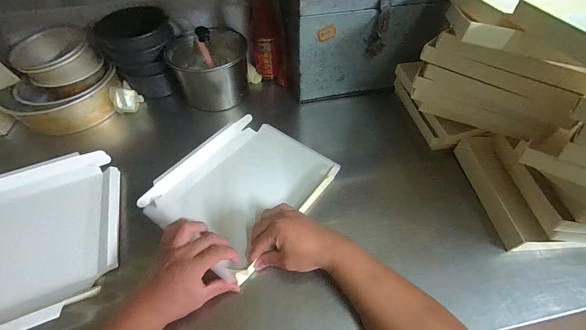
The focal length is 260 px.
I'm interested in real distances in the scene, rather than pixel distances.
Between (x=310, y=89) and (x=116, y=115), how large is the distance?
0.497 metres

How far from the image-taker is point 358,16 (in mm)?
540

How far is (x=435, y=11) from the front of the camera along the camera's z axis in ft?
1.828

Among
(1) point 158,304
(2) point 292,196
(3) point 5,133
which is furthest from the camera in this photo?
(3) point 5,133

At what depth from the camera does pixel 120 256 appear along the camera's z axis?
1.502 feet

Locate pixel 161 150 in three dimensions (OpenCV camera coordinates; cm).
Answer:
(-33.6, -3.7, 67.6)

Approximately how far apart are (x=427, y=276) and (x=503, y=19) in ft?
1.288

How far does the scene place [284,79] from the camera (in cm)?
73.7

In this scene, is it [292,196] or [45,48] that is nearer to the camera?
[292,196]

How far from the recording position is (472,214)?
0.483m

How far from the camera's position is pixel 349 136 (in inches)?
31.62

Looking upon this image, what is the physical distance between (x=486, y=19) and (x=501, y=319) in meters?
0.442

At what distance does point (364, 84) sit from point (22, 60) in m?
0.826

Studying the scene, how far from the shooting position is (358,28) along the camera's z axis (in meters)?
0.561

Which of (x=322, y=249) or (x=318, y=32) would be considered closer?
(x=322, y=249)

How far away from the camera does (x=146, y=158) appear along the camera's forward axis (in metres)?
0.670

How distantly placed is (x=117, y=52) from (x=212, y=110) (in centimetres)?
24.7

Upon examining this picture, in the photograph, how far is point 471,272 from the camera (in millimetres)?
427

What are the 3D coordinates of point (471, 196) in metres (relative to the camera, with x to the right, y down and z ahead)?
(0.342, 0.061, 0.508)

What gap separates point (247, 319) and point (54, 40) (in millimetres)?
834

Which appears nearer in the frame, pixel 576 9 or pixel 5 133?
pixel 576 9

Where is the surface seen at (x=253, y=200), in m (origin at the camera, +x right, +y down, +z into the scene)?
(-0.078, 0.070, 0.520)

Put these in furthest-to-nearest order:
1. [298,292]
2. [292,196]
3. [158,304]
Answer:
1. [292,196]
2. [298,292]
3. [158,304]
